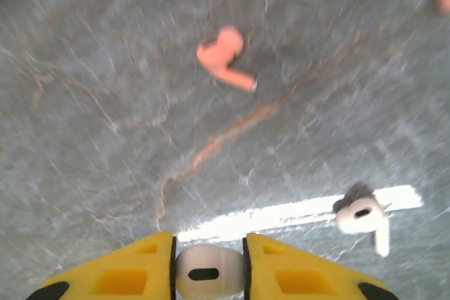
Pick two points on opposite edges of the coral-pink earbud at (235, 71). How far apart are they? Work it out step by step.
Physical span ≈ 3.0 cm
Edges: (213, 39), (250, 91)
Apparent span = √((250 − 213)² + (91 − 39)²) = 64 px
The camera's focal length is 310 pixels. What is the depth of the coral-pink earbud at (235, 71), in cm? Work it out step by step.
Distance from the camera = focal length × physical span / apparent span = 310 × 3.0 / 64 = 14.5 cm
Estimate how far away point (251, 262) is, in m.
0.074
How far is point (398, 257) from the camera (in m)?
0.155
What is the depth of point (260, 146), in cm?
16.0
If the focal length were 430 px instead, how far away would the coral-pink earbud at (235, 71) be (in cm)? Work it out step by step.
Distance from the camera = focal length × physical span / apparent span = 430 × 3.0 / 64 = 20.2 cm
